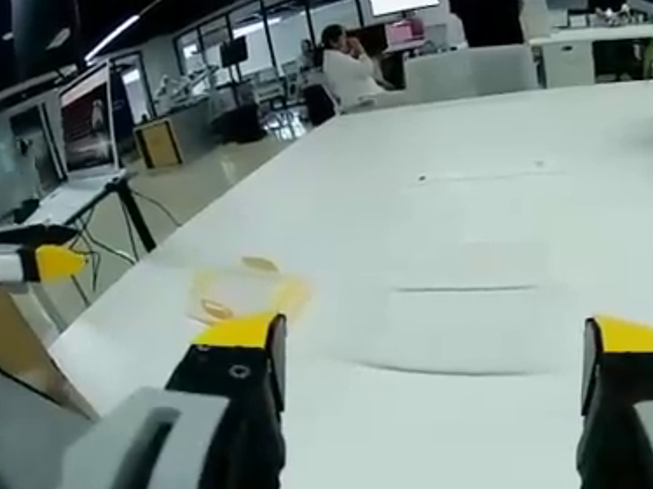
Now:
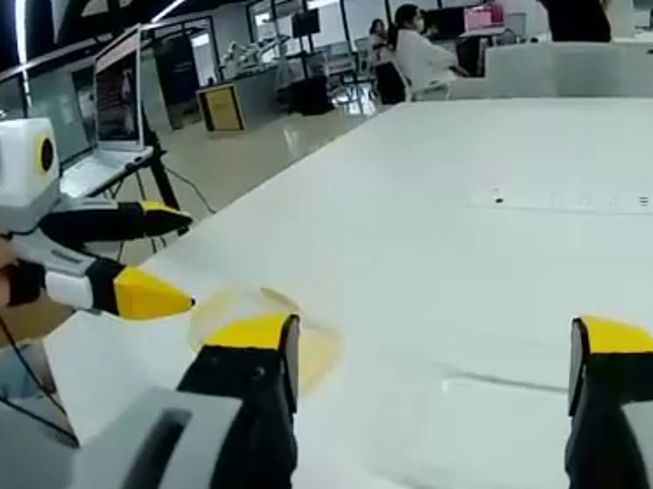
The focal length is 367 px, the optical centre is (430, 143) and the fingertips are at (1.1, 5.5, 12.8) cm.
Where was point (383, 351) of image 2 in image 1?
[345, 284]
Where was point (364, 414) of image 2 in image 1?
[337, 326]
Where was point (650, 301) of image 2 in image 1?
[552, 235]
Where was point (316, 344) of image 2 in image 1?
[292, 289]
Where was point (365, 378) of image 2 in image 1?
[334, 303]
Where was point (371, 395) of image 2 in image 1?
[340, 313]
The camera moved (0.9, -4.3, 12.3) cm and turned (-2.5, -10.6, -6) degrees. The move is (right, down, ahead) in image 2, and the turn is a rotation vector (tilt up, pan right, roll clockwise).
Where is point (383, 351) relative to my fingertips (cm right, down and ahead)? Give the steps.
Same point in image 1: (345, 284)
Lens distortion: too large to triangulate
Depth ~ 28.5 cm
Right of the camera ~ -4.2 cm
Down from the camera ~ 18.5 cm
Offset = (right, down, depth) - fingertips = (-4.2, 18.5, 28.5) - (1.1, 5.5, 12.8) = (-5.3, 13.0, 15.7) cm
Is that point where the fingertips would close? no
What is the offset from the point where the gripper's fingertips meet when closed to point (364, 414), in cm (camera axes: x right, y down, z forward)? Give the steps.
Same point in image 1: (337, 326)
Lens distortion: too large to triangulate
Depth ~ 22.1 cm
Right of the camera ~ -5.1 cm
Down from the camera ~ 20.8 cm
Offset = (right, down, depth) - fingertips = (-5.1, 20.8, 22.1) - (1.1, 5.5, 12.8) = (-6.2, 15.3, 9.3) cm
Is that point where the fingertips would close? no
